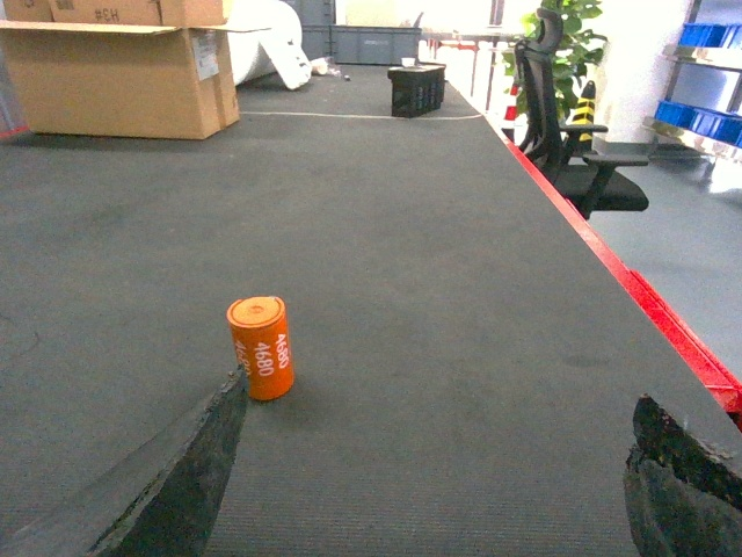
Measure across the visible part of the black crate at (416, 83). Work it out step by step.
Actual size ≈ 13.9 cm
Edge pixels: (415, 66), (420, 113)
Size in pixels = √((420 − 415)² + (113 − 66)²) = 47 px
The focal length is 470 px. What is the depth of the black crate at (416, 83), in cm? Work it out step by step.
Depth = focal length × actual size / size in pixels = 470 × 13.9 / 47 = 139.0 cm
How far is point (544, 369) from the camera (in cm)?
43.7
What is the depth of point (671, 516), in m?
0.08
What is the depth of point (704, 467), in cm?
7.6
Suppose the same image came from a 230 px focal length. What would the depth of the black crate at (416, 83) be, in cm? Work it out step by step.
Depth = focal length × actual size / size in pixels = 230 × 13.9 / 47 = 68.0 cm
